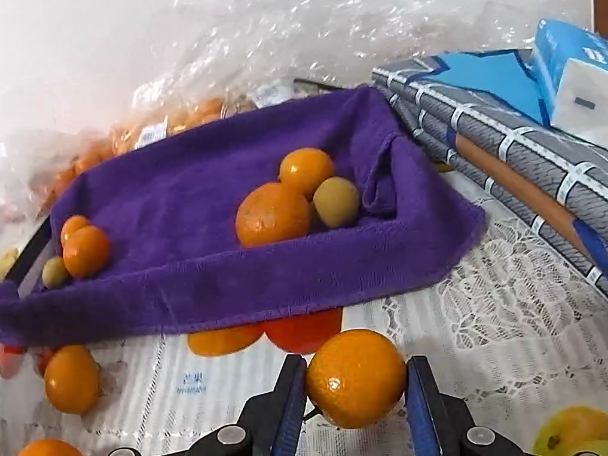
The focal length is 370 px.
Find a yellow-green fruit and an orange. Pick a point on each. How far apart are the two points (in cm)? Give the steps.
Yellow-green fruit: pixel (576, 425), depth ≈ 11.1 cm
Orange: pixel (357, 373), depth ≈ 10.5 cm
Difference across the image ≈ 8.6 cm
Depth difference = 11.1 - 10.5 = 0.6 cm
Total distance = sqrt(difference across the image^2 + depth difference^2) = sqrt(8.6^2 + 0.6^2) = 8.6 cm
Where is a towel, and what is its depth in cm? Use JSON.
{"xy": [164, 204], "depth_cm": 27.3}
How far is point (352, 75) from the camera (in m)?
0.340
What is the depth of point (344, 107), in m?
0.280
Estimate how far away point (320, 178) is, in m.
0.220
